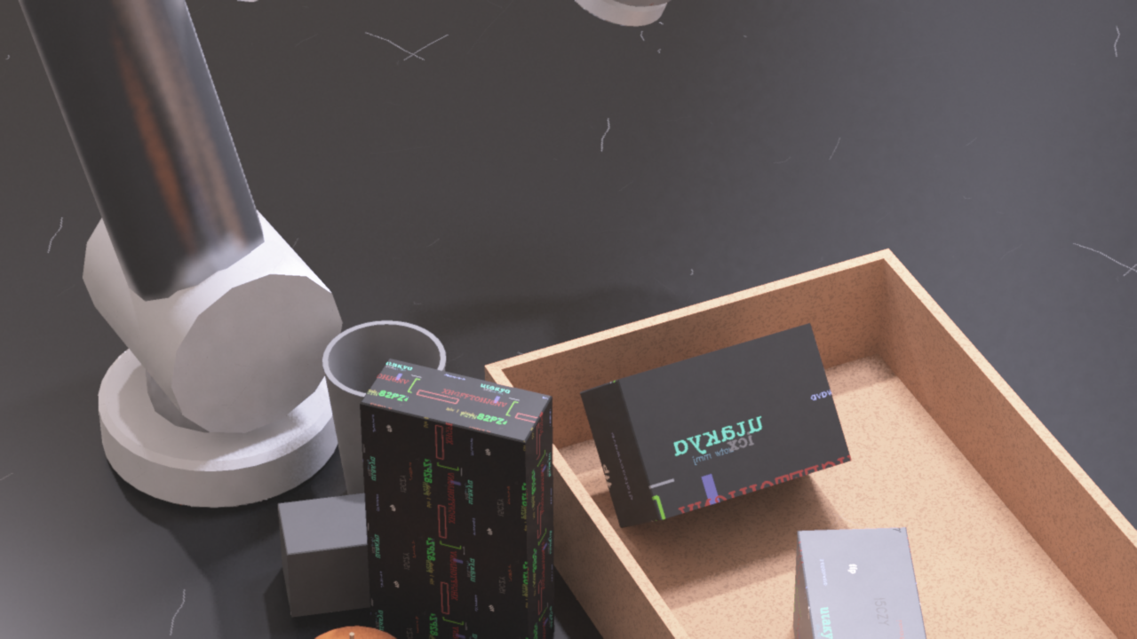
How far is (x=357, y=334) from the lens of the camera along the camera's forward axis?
1987mm

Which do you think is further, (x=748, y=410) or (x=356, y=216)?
(x=356, y=216)

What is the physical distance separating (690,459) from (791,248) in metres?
0.300

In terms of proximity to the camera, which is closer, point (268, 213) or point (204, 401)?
point (204, 401)

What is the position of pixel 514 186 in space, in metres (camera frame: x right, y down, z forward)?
(-0.034, -0.085, 2.262)

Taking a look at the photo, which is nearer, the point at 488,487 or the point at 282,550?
the point at 488,487

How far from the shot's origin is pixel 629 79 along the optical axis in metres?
2.357

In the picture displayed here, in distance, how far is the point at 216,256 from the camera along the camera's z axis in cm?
193.9

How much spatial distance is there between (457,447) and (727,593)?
216 millimetres

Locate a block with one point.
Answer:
[325,554]

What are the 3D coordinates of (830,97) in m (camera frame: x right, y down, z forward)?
(0.174, -0.147, 2.340)

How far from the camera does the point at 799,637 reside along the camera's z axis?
1.904 meters

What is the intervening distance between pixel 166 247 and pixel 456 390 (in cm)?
19.9

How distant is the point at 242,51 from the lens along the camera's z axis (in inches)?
93.91

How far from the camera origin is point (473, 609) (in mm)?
1891

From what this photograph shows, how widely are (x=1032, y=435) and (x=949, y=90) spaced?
1.453 ft

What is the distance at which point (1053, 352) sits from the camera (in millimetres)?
2127

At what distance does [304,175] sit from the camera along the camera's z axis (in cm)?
227.3
